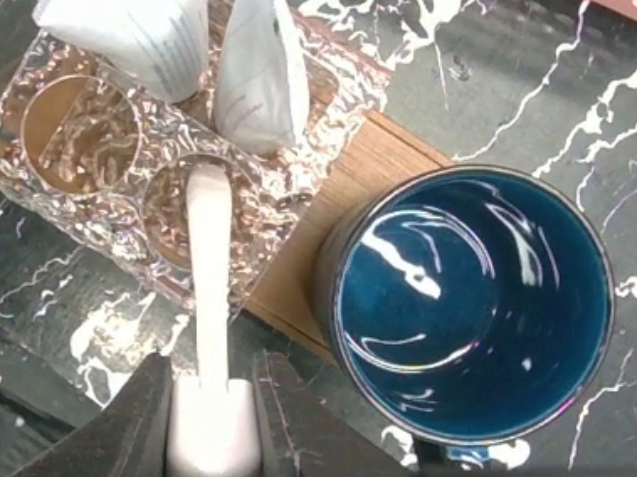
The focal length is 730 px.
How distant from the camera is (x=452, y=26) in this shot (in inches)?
13.66

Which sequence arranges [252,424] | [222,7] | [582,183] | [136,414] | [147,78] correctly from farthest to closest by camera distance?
[582,183], [222,7], [147,78], [252,424], [136,414]

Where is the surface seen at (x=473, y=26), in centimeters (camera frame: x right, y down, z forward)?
(6.9, -9.6, 34.8)

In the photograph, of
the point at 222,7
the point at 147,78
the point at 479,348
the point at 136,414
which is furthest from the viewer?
the point at 479,348

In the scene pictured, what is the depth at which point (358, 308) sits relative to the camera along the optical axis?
319 millimetres

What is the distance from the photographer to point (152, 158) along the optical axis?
227 mm

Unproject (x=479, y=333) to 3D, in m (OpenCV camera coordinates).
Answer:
(0.066, 0.040, 0.311)

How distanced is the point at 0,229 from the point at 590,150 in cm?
27.5

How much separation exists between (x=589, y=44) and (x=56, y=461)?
33.2 cm

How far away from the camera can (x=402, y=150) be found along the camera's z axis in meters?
0.317

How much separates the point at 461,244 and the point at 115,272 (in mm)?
154

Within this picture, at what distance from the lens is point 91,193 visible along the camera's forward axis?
22.6 cm

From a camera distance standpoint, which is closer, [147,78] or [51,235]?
[147,78]

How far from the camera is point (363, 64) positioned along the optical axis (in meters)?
0.234

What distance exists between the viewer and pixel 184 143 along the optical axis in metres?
0.227

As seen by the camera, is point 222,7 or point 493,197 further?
point 493,197

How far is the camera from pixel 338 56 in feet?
0.765

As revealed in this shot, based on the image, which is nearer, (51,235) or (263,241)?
(263,241)

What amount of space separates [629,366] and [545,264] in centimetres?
12.5

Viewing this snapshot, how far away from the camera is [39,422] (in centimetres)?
33.3

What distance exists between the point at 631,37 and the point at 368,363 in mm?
195

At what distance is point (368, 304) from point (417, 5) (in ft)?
0.455

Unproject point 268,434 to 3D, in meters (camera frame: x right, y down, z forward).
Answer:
(-0.007, 0.027, 0.101)
